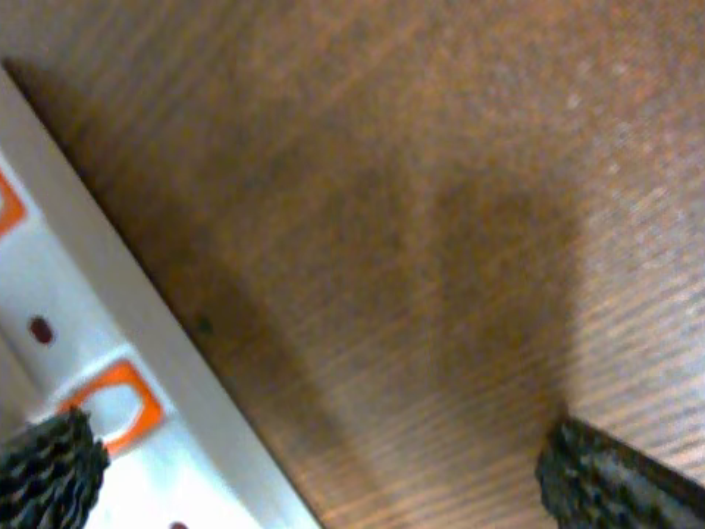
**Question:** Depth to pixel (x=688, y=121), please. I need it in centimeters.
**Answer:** 8.4 cm.

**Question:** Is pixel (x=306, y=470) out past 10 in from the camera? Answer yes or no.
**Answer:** No.

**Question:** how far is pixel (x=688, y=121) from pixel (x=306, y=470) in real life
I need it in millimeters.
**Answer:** 108 mm.

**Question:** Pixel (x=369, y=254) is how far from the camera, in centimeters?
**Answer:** 10.3 cm.

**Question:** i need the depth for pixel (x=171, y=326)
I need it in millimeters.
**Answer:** 115 mm.

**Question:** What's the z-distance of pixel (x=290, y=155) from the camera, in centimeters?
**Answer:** 10.4 cm.

